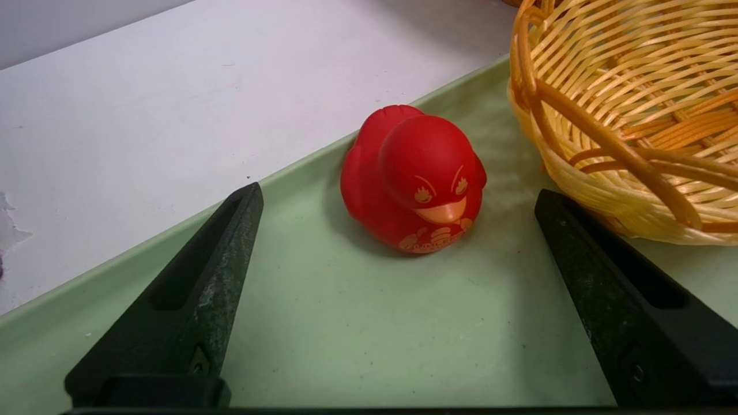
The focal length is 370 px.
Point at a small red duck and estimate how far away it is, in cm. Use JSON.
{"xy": [413, 176], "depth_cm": 10.3}
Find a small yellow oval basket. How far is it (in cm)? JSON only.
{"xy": [624, 91], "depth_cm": 13.7}
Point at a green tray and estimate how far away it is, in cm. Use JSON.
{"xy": [372, 327], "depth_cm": 11.1}
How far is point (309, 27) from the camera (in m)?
0.20
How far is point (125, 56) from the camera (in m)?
0.19
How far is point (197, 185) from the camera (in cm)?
14.3
